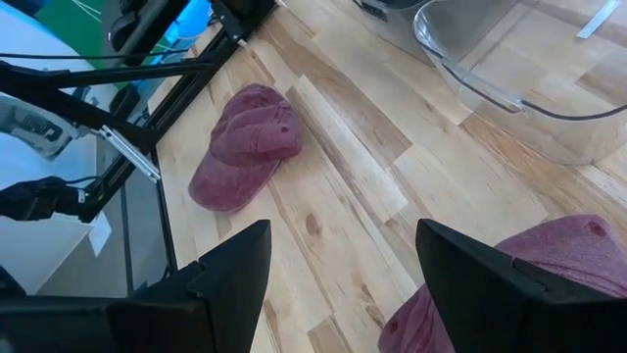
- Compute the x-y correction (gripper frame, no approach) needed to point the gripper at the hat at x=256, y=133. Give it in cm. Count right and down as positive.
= [-9.5, 3.8]
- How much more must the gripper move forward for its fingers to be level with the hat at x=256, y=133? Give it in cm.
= 31.5
